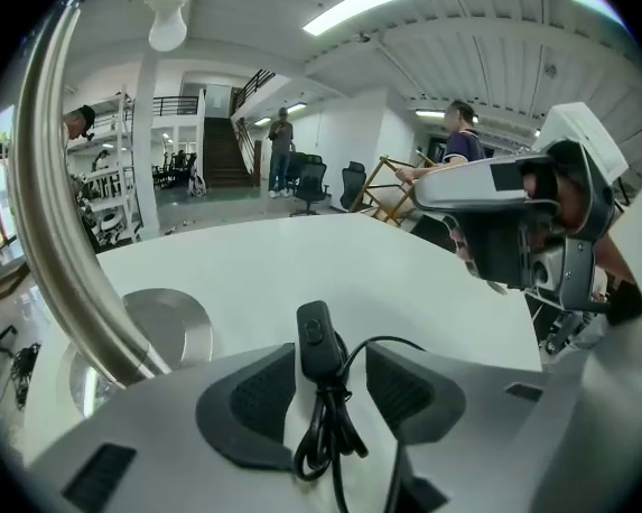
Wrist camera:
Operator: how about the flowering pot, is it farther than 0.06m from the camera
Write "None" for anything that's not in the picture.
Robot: None
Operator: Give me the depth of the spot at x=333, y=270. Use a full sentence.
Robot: Looking through the camera, the spot at x=333, y=270 is about 0.27m away.
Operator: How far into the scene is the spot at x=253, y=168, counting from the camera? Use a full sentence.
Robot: Relative to the camera, the spot at x=253, y=168 sits at a depth of 4.31m.
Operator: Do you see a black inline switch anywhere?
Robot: Yes
